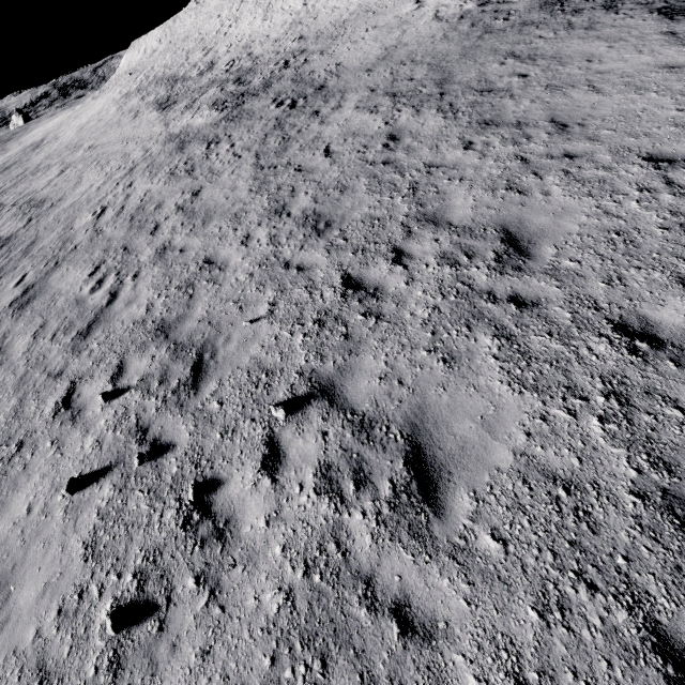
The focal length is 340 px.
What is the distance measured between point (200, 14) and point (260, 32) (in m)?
26.6

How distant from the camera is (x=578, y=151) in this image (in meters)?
6.83

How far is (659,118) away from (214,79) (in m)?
27.0

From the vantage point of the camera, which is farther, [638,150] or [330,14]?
[330,14]

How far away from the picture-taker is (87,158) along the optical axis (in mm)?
21438

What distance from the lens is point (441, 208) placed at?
6934 mm

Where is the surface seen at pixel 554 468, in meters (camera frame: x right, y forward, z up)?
(2.18, 3.52, -1.29)

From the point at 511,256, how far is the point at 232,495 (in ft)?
17.9

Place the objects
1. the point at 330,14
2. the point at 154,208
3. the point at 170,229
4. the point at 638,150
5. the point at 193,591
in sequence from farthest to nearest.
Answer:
the point at 330,14 → the point at 154,208 → the point at 170,229 → the point at 638,150 → the point at 193,591

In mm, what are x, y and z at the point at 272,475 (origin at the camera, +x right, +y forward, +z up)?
(-893, 4363, -1698)

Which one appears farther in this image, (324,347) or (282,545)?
(324,347)

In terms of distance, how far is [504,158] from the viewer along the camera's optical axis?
741 cm

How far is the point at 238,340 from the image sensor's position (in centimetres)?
619

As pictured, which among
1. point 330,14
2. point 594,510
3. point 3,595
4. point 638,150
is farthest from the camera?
point 330,14

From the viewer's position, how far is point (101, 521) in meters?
4.66

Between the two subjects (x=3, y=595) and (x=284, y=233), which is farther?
(x=284, y=233)

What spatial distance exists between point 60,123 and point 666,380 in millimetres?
69361

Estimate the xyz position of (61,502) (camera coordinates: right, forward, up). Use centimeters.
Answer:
(-415, 506, -237)

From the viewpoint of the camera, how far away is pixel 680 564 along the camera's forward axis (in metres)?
2.83

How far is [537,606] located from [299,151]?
1215 cm

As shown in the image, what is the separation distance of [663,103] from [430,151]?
465 centimetres

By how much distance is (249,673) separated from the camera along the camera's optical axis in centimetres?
318

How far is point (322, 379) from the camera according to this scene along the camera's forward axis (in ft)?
16.7
